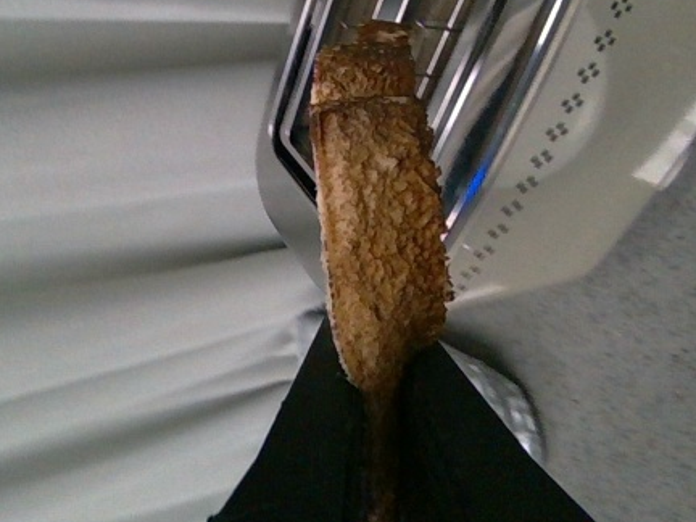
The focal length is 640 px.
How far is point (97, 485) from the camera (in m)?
0.558
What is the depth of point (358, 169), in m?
0.081
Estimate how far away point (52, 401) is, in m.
0.488
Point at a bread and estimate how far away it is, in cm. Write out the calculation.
Position in the image: (381, 208)
Edges: (328, 287), (447, 276)
Size in pixels = sqrt((447 - 328)**2 + (287 - 276)**2) = 120 px
True size ~ 1.6 cm
Depth = focal length * true size / size in pixels = 640 * 1.6 / 120 = 8.5 cm
